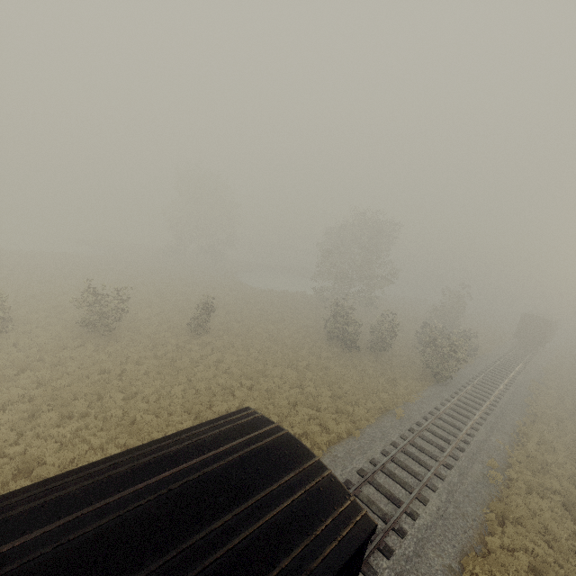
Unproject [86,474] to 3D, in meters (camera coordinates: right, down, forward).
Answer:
(-3.06, 2.84, 4.38)

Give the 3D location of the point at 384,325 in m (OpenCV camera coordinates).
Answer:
(8.93, 3.45, 26.58)

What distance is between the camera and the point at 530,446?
655 inches

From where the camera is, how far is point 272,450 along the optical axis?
538 cm

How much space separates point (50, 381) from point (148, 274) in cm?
2708

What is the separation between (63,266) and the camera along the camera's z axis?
33.7 metres

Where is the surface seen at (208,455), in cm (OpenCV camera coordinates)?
(-138, 291, 499)

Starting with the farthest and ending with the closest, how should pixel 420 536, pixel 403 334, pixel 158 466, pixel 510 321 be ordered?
pixel 510 321
pixel 403 334
pixel 420 536
pixel 158 466

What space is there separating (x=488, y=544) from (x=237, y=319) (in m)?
23.5

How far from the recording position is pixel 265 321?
30.2 metres

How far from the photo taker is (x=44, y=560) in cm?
314

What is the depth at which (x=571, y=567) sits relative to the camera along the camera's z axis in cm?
1021

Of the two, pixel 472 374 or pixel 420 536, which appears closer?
pixel 420 536

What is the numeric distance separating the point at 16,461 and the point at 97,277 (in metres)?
27.1

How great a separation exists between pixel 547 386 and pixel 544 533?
2233 centimetres

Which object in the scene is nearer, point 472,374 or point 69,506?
point 69,506

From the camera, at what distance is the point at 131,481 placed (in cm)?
430

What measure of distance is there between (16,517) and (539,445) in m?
24.6

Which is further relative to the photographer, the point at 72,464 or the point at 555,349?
the point at 555,349

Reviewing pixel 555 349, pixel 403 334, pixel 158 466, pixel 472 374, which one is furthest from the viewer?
pixel 555 349

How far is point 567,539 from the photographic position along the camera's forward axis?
1151 cm

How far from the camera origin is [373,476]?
470 inches
